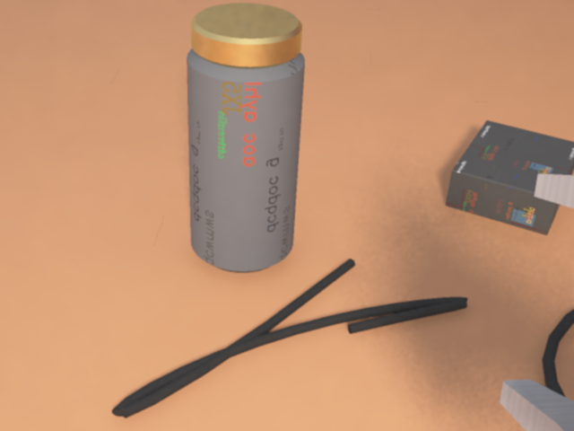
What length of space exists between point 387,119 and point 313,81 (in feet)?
0.288

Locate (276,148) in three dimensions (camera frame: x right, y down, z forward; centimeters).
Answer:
(-0.5, -3.4, 40.4)

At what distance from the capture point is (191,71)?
15.42 inches

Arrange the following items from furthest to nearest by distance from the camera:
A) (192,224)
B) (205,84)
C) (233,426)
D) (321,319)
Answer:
(192,224), (321,319), (205,84), (233,426)

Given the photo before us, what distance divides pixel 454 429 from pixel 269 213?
14.5 cm

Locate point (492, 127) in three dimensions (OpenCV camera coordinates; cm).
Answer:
(14.5, -6.2, 55.7)

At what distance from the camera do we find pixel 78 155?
55.0 centimetres

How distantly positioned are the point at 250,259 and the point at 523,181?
0.183 metres

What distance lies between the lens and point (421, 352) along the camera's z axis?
401mm

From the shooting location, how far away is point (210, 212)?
0.424 m

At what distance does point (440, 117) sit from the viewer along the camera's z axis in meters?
0.629

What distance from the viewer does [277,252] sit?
44.3 centimetres

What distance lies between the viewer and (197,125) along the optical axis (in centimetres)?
40.3

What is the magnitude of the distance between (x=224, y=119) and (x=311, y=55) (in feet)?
1.157

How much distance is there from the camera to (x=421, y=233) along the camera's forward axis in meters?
0.490

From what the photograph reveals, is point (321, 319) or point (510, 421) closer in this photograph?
point (510, 421)

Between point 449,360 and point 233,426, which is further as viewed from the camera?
point 449,360

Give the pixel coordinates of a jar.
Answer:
(244, 134)
